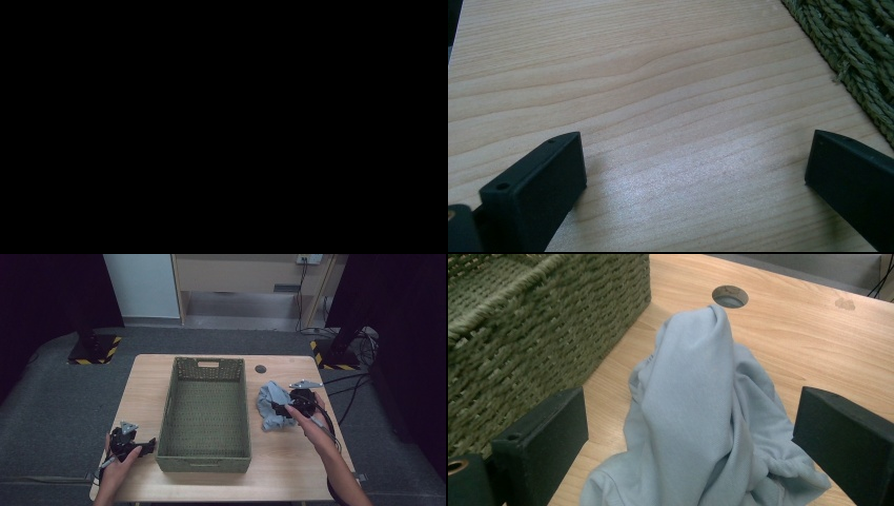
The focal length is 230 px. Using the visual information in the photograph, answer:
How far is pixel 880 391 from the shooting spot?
0.234m

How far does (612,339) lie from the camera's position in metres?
0.250

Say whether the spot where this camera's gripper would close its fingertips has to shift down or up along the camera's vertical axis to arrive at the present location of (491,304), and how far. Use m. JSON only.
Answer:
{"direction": "up", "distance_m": 0.046}

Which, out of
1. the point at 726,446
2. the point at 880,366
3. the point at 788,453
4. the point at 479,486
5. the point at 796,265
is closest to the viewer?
the point at 479,486

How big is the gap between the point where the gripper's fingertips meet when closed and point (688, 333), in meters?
0.042

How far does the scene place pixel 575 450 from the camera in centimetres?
8.2

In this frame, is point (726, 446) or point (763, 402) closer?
point (726, 446)

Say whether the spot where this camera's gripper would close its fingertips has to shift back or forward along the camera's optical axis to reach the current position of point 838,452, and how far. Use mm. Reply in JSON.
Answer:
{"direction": "back", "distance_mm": 41}

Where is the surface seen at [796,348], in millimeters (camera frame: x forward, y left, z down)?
(265, -147, -37)

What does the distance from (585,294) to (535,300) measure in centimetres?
4.5

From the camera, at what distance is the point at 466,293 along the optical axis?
0.305m

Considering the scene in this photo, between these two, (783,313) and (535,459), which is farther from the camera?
(783,313)

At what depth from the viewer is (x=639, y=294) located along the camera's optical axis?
0.263m

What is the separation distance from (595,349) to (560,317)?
2.39 inches

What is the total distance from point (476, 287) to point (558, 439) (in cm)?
36.3

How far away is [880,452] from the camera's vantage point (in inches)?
2.33

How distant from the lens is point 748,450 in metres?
0.114

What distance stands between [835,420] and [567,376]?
19.5cm

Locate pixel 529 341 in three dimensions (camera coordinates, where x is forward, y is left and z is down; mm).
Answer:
(152, 95, -26)

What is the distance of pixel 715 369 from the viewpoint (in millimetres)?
120

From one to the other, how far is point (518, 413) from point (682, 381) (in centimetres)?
13.2

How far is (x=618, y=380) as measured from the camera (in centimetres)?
23.7

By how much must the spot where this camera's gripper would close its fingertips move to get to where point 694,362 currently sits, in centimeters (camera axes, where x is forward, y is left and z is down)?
(1.0, -0.4, -1.6)

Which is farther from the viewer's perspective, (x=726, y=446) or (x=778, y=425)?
(x=778, y=425)

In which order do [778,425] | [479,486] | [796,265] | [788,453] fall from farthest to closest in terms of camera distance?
[796,265], [778,425], [788,453], [479,486]

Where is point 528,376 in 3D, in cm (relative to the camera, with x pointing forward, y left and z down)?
(16.4, 10.2, -0.2)

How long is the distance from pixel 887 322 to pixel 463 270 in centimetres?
57.0
